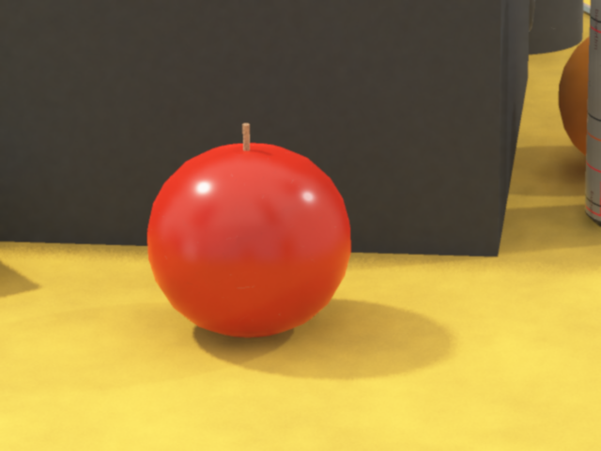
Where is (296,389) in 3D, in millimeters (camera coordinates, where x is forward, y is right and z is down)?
(775, -2, 60)

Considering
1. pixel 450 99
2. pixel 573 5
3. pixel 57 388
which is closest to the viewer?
pixel 57 388

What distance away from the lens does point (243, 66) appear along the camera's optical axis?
2.938 ft

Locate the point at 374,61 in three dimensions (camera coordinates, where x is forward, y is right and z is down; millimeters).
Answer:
(887, 31, -68)

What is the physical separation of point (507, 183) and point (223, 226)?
8.98 inches

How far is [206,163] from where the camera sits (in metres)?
0.80

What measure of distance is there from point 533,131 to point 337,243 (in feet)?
1.01

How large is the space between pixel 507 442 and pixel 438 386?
0.05m

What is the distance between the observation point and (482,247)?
2.973ft

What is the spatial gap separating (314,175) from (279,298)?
0.05 meters

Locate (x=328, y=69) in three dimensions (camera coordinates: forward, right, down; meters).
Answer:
(0.891, 0.012, -0.066)

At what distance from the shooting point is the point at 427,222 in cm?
90.6

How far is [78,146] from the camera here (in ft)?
3.01

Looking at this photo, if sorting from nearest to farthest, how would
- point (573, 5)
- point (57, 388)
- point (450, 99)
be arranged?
1. point (57, 388)
2. point (450, 99)
3. point (573, 5)

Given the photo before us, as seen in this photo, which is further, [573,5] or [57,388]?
[573,5]

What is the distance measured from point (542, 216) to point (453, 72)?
4.13 inches

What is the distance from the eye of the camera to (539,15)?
1.23 m

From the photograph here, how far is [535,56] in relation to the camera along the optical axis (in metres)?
1.23

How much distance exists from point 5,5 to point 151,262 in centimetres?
15.6

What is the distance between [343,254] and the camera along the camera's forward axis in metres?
0.81

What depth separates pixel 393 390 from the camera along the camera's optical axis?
77.3 cm
